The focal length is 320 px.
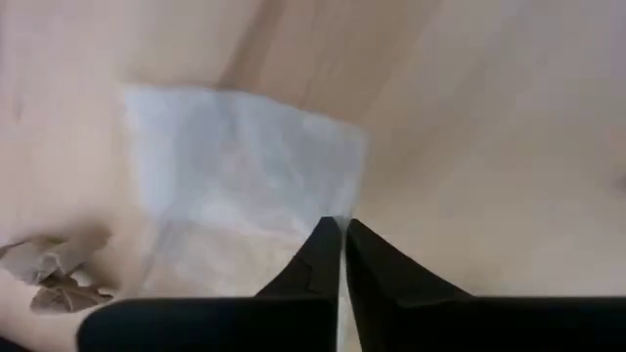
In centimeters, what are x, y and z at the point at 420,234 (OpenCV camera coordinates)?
(4.3, 2.2, 13.0)

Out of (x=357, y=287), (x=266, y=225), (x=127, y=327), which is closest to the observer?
(x=127, y=327)

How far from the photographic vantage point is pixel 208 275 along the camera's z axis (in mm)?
151

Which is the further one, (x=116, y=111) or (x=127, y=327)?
(x=116, y=111)

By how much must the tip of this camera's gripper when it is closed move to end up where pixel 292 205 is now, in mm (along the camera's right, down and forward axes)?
(-19, -8, 20)

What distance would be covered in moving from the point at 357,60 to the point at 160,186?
9.5cm

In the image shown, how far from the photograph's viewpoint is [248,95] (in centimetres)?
11.4

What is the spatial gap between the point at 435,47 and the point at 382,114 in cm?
2.7

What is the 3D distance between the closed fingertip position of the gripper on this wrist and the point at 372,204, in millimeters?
23

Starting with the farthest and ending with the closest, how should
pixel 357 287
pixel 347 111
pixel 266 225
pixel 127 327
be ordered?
pixel 266 225 → pixel 347 111 → pixel 357 287 → pixel 127 327

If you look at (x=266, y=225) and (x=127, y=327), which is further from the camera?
(x=266, y=225)

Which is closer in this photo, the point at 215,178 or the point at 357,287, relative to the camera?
the point at 357,287

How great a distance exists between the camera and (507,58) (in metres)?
0.100

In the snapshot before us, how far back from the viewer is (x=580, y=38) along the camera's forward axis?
3.77 inches

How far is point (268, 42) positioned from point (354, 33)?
0.094 ft

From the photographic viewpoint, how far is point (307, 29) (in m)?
0.103

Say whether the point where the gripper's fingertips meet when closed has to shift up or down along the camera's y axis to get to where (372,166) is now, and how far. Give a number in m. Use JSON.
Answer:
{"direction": "up", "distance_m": 0.024}

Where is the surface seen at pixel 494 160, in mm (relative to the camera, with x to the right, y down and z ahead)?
(65, -7, 114)

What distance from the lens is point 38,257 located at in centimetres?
15.1

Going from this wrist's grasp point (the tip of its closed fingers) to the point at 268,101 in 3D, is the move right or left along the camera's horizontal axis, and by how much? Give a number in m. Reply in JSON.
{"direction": "left", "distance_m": 0.027}

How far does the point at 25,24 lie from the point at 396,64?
132 millimetres

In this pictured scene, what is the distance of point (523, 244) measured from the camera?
127 mm

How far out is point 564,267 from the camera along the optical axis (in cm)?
12.9

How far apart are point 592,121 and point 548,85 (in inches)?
0.81

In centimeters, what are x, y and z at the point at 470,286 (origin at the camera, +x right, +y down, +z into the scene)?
(6.8, 4.7, 13.8)

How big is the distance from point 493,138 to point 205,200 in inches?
4.48

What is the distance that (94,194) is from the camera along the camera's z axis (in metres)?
0.140
